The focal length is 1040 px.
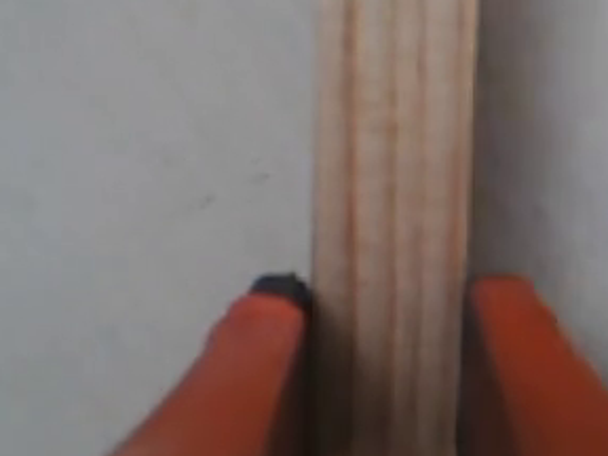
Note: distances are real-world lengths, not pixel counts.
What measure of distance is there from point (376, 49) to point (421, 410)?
0.037 meters

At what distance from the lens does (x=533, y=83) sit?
0.143 m

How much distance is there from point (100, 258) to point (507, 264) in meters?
0.058

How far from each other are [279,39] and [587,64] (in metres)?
0.044

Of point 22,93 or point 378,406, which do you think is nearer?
point 378,406

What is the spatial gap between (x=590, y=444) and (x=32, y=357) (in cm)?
9.9

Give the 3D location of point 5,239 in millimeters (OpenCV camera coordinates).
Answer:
(-42, 1, 156)

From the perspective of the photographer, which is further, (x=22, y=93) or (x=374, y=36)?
(x=22, y=93)

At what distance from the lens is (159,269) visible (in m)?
0.154

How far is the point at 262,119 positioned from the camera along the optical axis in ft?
0.488

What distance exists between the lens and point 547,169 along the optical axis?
0.476 feet

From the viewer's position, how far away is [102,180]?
0.153 meters

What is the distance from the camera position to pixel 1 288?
0.516 ft

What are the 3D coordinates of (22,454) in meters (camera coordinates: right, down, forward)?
(-0.040, 0.032, 0.161)

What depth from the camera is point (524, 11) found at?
0.465ft

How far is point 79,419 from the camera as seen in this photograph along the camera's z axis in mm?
159

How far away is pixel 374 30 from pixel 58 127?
0.064m

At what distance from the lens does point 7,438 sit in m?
0.161

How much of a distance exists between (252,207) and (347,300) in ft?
0.141

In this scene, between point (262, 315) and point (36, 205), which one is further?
point (36, 205)

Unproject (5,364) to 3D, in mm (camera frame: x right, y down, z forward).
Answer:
(-42, 19, 159)
